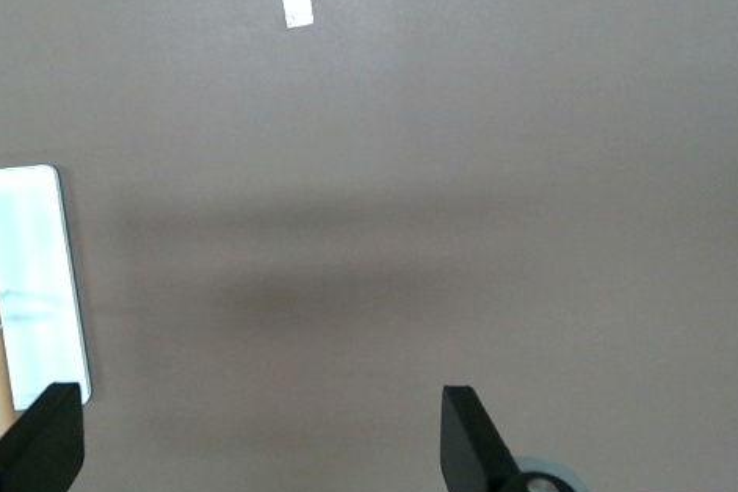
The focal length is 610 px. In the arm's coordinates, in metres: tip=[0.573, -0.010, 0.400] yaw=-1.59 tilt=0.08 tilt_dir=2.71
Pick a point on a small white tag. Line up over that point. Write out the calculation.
Small white tag: at (295, 0)
Spot straight below the gripper: (306, 163)
Offset right in the picture ≈ -0.007 m
Offset up in the picture ≈ 0.147 m
Picture right, in the arm's axes = (cos(yaw), sin(yaw)) = (cos(-1.59), sin(-1.59)) = (-0.019, -1.000)
Picture up, in the arm's axes = (-sin(yaw), cos(yaw)) = (1.000, -0.019)
Move = offset right × picture right + offset up × picture up = -0.007 × (-0.019, -1.000) + 0.147 × (1.000, -0.019) = (0.147, 0.004) m
New position = tip + move = (0.573, -0.010) + (0.147, 0.004) = (0.720, -0.006) m
Distance to move = √(0.147² + 0.004²) = 0.147 m
Lined up to begin with (within 0.02 m)? 0.147 ≥ 0.02, so no
